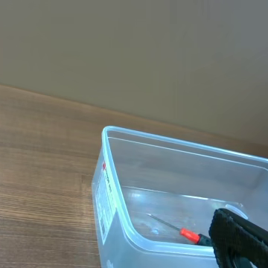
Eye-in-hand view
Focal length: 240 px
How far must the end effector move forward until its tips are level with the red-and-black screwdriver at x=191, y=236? 6.5 inches in the pointing direction.
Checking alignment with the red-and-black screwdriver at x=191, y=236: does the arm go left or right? The answer is right.
